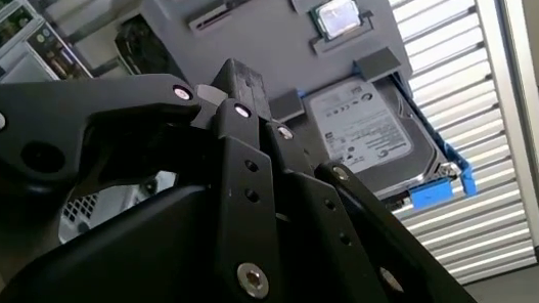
Side to side, the width of the processor chip at x=337, y=16 is about 4 cm.
